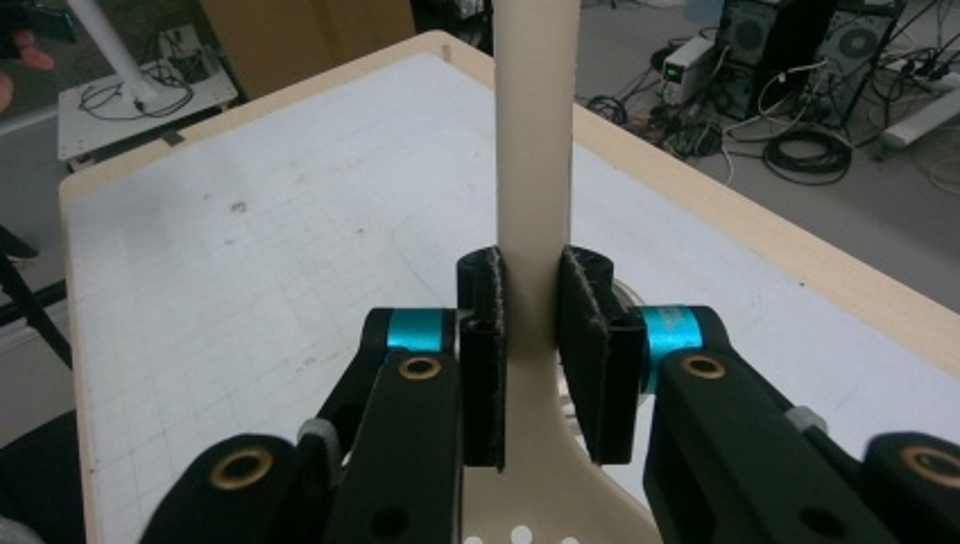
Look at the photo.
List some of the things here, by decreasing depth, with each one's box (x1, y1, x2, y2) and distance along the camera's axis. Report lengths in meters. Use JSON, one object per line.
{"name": "small white table", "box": [57, 52, 238, 170], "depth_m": 1.877}
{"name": "brown cardboard box", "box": [202, 0, 414, 100], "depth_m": 1.829}
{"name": "coiled black cable", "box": [586, 95, 629, 127], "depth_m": 1.728}
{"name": "coiled black cable", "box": [763, 129, 851, 186], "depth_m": 1.379}

